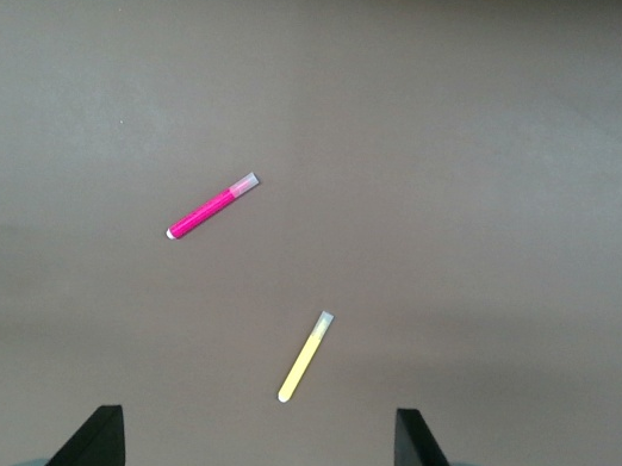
Cutting the print down the middle and keeping only the left piece, would you still have most of the pink pen @ [211, 207]? Answer: yes
Was the camera aimed too far right to have the pink pen @ [211, 207] centred? Answer: yes
